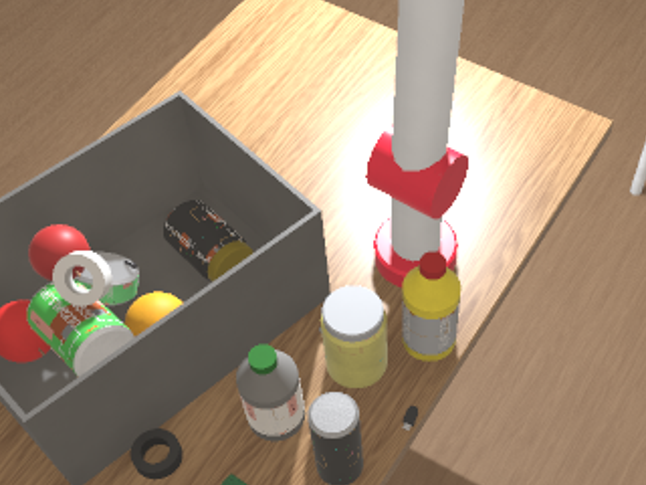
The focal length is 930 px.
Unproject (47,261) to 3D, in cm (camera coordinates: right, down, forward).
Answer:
(-30.5, 2.3, 108.9)

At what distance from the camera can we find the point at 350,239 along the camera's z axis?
1.251 m

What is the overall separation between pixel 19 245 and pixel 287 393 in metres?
0.383

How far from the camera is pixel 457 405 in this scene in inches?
78.14

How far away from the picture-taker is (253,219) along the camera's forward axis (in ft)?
4.069

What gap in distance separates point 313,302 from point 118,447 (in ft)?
0.954

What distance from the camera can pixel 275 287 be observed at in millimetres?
1095

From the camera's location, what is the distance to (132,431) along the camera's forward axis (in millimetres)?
1068

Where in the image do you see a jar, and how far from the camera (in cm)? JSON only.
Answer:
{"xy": [204, 239], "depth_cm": 117.7}

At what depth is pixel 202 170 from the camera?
128.4 cm

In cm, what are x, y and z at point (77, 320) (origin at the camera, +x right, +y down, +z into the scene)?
(-26.5, 8.6, 104.9)

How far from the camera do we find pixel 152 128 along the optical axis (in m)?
1.189

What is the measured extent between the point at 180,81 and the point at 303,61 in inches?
7.30

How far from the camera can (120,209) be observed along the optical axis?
48.60 inches

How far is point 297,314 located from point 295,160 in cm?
26.8
